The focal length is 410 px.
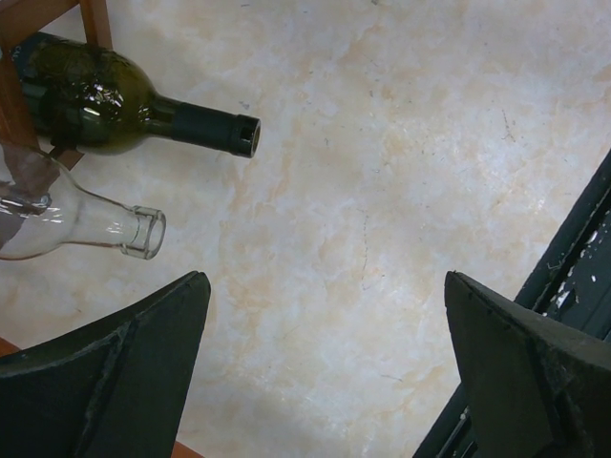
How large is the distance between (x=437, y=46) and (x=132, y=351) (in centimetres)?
38.3

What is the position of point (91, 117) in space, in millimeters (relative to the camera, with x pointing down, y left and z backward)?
(-74, 143, -280)

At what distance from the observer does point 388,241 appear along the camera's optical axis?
381 mm

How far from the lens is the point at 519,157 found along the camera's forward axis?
1.244ft

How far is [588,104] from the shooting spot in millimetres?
378

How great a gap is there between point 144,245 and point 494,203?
1.005 feet

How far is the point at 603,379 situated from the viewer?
0.063 metres

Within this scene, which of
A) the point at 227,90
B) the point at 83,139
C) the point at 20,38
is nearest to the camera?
the point at 20,38

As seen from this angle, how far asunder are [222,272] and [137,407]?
28.9cm

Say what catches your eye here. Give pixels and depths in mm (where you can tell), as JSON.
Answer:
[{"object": "clear bottle", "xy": [28, 205]}, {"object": "dark green wine bottle", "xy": [104, 95], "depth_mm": 279}]

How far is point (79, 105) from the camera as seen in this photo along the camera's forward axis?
277 mm

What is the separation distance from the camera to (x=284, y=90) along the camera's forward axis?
1.239 feet

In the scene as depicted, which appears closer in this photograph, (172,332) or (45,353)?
(45,353)

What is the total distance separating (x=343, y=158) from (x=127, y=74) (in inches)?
7.35

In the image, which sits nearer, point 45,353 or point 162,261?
point 45,353

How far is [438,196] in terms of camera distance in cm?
38.0

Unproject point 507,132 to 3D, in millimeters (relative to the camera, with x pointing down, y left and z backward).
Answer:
(-91, -191, -379)

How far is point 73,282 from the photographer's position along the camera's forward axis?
1.248 ft
